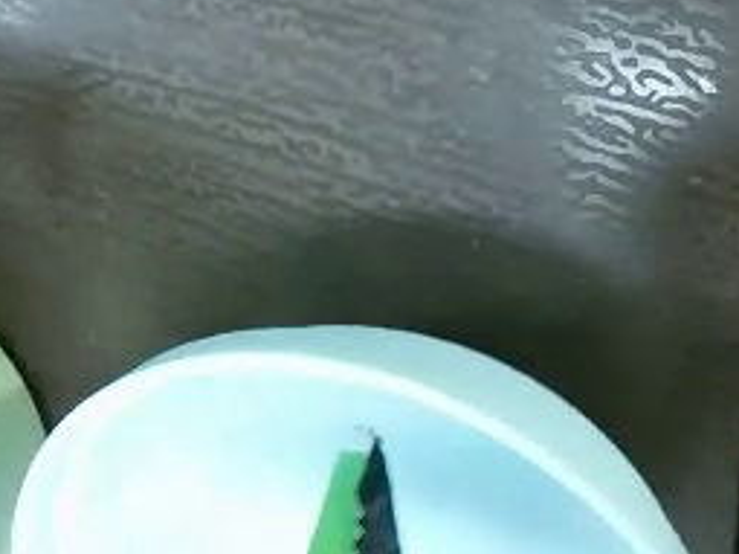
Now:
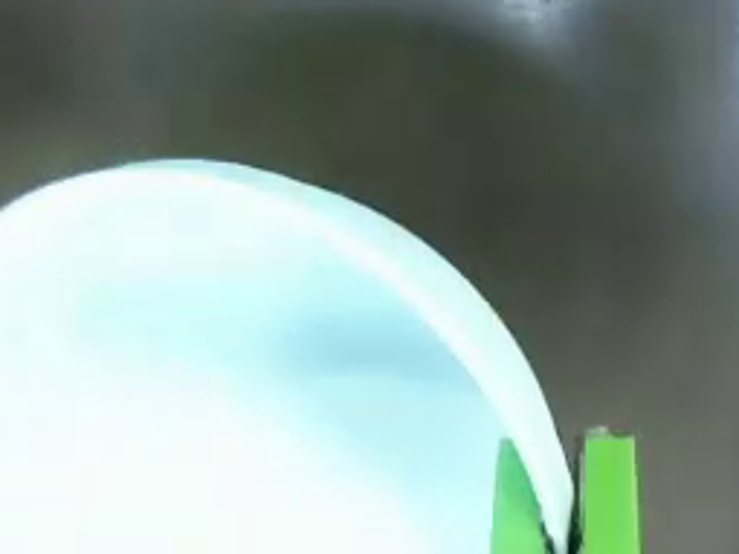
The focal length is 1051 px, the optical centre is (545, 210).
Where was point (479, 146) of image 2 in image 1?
hidden
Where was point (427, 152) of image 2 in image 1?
hidden
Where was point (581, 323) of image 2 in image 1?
out of view
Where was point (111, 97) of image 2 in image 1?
[129, 342]
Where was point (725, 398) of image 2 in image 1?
out of view
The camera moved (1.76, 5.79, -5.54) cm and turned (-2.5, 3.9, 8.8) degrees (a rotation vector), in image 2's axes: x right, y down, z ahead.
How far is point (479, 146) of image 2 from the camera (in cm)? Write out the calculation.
Same point in image 1: hidden, so can't triangulate
Depth by eye ≈ 24.0 cm
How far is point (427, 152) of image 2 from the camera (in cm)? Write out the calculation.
Same point in image 1: hidden, so can't triangulate
Depth by eye ≈ 24.2 cm
